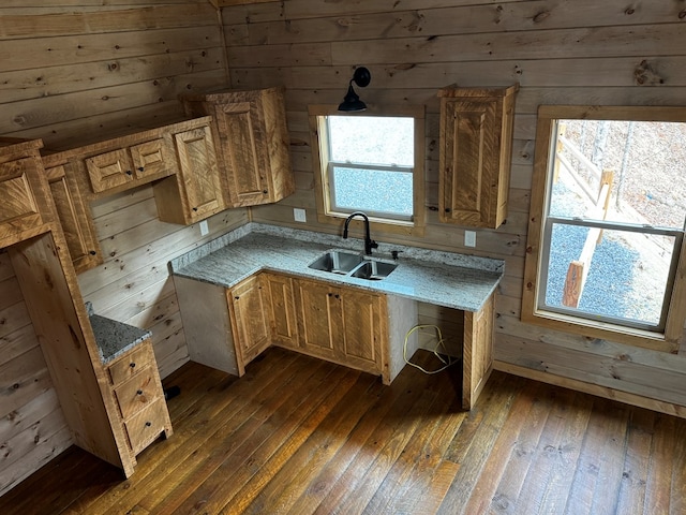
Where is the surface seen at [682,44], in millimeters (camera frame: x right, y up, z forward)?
(1652, 1036, 2598)

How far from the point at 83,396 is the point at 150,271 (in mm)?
971

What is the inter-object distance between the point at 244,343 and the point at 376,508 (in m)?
1.60

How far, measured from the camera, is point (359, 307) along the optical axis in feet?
11.9

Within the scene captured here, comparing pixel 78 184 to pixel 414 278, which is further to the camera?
pixel 414 278

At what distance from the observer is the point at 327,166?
157 inches

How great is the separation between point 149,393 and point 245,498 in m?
0.86

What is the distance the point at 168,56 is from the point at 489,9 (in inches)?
81.6

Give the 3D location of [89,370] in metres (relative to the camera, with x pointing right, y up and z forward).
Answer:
(-1.37, -0.61, 2.89)

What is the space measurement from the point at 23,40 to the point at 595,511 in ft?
12.5

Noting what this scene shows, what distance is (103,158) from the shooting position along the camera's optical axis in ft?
9.60

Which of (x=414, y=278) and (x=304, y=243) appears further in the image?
(x=304, y=243)

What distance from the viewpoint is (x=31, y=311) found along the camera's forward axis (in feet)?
9.82

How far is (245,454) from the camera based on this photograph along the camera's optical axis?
321 centimetres

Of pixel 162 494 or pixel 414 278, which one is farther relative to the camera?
pixel 414 278

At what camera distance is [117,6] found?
322 cm

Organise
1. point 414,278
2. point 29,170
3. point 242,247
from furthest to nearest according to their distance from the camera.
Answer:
point 242,247 > point 414,278 > point 29,170

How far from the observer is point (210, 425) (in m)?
3.46

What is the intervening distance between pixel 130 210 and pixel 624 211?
303 cm

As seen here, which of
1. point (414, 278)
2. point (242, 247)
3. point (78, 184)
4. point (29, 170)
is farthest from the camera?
point (242, 247)

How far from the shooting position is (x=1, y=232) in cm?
233

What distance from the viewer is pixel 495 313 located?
365 cm

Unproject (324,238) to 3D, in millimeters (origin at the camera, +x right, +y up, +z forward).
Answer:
(-147, 147, 4188)
